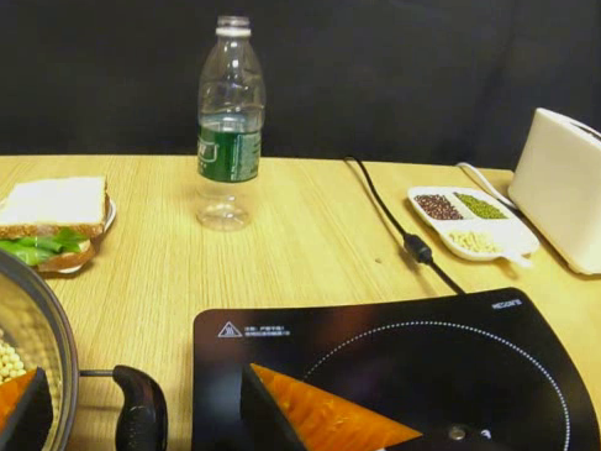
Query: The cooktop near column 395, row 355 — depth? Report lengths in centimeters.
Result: Approx. 23.9 cm.
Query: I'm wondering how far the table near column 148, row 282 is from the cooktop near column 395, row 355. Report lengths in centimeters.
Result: Approx. 20.6 cm.
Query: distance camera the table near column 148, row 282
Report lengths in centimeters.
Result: Approx. 30.6 cm.
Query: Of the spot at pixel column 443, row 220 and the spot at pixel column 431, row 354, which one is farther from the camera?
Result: The spot at pixel column 443, row 220.
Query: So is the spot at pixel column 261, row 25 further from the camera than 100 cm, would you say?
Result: No.
